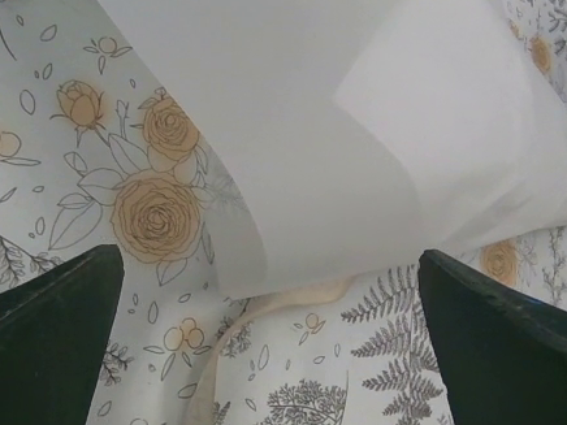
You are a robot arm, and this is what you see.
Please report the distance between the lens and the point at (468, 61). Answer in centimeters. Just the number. 22.2
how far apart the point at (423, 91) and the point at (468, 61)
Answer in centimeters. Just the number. 4.0
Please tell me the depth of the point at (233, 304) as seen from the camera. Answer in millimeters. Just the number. 231
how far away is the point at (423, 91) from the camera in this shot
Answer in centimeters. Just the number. 19.9
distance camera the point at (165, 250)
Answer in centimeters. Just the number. 21.7
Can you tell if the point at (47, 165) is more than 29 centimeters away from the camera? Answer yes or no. No.
